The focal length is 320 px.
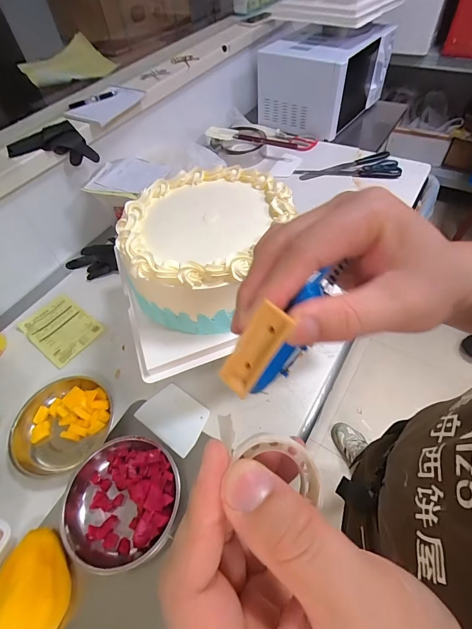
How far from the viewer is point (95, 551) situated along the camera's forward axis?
487 millimetres

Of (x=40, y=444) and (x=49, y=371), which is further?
(x=49, y=371)

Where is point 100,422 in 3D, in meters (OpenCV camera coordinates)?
(-0.259, 0.206, 0.616)

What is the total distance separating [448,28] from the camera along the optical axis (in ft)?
4.458

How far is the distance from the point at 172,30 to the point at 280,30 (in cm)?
52.0

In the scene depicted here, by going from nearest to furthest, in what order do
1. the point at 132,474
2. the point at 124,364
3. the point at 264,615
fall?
the point at 264,615 < the point at 132,474 < the point at 124,364

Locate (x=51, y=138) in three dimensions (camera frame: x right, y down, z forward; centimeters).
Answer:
(-45.3, -43.3, 79.0)

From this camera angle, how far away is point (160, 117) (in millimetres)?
1001

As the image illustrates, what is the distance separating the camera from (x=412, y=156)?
1.862m

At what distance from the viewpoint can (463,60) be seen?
1.389 m

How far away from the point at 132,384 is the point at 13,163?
0.577 meters

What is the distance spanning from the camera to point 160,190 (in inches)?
24.05

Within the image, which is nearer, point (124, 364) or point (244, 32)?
point (124, 364)

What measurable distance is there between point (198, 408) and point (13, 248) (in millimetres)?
663

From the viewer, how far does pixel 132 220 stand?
21.58 inches

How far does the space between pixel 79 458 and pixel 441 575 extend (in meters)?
0.561

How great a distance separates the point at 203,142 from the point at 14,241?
73.4cm

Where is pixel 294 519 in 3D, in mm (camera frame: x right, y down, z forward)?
(19, 67, 105)

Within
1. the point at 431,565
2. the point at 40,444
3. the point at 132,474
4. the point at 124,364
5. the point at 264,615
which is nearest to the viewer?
the point at 264,615

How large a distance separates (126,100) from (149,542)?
41.09 inches

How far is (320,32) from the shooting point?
3.329ft

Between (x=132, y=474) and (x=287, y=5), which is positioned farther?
(x=287, y=5)

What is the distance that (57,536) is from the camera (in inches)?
19.77
